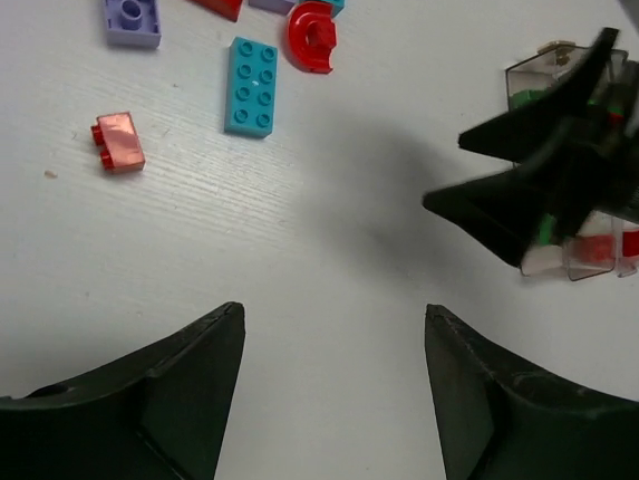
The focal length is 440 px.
Query: how wide would u say the cyan two-by-four brick at pixel (253, 86) is
Result: 3.4cm
Query: quick check: the cyan two-by-four brick at pixel (253, 86) or the small red brick at pixel (117, 143) closer to cam?
Result: The small red brick
Query: What is the depth value of the purple brick at pixel (132, 17)?
Result: 28.4cm
